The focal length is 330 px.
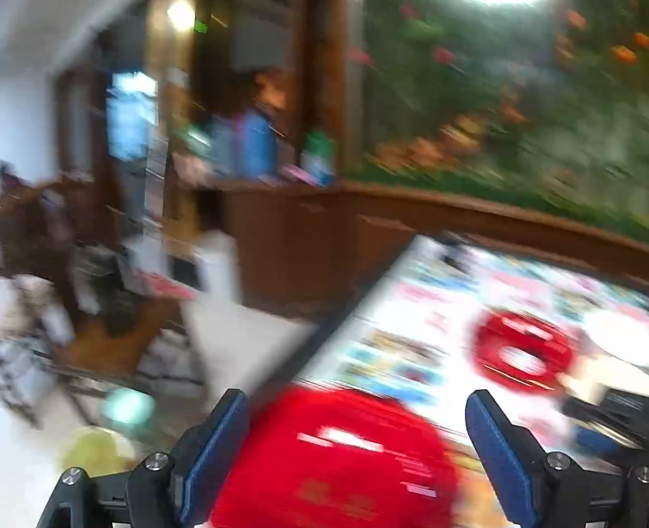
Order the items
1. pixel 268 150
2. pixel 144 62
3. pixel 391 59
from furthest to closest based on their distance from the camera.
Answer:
1. pixel 144 62
2. pixel 268 150
3. pixel 391 59

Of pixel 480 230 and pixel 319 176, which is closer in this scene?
pixel 480 230

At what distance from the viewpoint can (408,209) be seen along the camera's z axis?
141.9 cm

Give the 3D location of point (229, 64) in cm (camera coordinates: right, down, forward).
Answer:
(-66.5, -135.4, 189.2)

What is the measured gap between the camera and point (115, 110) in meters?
2.801

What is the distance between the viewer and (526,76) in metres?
1.009

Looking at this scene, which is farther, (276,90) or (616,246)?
(276,90)

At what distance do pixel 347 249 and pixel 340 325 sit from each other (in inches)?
47.22

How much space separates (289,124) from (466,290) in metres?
1.308

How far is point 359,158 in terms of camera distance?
5.019 ft

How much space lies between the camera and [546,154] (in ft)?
3.640

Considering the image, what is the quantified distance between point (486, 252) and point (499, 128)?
789 millimetres

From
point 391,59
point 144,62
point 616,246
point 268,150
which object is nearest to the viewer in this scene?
point 616,246

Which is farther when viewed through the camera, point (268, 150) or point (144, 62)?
point (144, 62)

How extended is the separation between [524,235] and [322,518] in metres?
1.335

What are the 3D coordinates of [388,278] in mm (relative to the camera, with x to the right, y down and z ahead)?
(114, 25, 591)

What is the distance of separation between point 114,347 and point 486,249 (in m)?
1.038

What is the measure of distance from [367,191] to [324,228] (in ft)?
0.933

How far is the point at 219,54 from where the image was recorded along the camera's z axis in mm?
1808

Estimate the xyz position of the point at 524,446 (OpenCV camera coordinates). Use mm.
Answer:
(55, 49, 69)

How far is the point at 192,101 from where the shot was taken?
177.3cm

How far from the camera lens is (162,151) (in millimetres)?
1919

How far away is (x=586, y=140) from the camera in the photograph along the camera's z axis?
0.992 m
